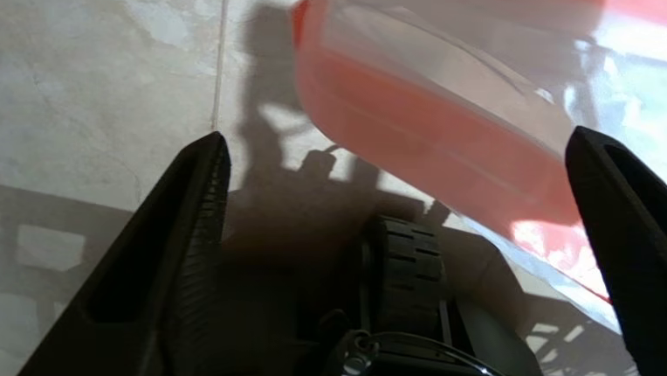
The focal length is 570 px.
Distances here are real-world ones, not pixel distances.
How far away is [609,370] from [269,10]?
28.49 inches

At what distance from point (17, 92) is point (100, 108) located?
0.220ft

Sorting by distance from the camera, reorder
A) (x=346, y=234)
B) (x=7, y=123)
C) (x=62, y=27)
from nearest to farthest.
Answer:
1. (x=62, y=27)
2. (x=7, y=123)
3. (x=346, y=234)

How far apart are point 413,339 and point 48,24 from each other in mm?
361

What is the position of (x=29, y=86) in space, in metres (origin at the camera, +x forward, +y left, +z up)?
(0.465, 0.249, 0.083)

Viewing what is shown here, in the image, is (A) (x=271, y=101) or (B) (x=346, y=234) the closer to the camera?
(A) (x=271, y=101)

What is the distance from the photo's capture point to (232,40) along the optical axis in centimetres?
43.0

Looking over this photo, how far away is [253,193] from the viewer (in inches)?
21.24

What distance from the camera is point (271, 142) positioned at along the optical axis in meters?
0.496

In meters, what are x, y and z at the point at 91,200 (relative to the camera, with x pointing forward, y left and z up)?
(0.553, 0.235, -0.012)

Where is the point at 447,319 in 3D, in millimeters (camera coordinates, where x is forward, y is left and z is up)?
(507, -102, -118)

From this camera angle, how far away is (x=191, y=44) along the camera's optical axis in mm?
434

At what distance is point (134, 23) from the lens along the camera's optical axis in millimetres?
424

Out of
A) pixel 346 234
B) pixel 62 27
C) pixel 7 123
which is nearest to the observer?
pixel 62 27

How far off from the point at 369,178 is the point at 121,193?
9.35 inches

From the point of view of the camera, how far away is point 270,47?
432 millimetres

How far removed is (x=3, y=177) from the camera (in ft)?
1.754

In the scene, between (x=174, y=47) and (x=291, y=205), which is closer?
(x=174, y=47)

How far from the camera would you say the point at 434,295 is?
47.6cm

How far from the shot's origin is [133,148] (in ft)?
1.659

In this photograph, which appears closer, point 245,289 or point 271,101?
point 271,101

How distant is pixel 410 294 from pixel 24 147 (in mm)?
364

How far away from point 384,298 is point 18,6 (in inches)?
14.02
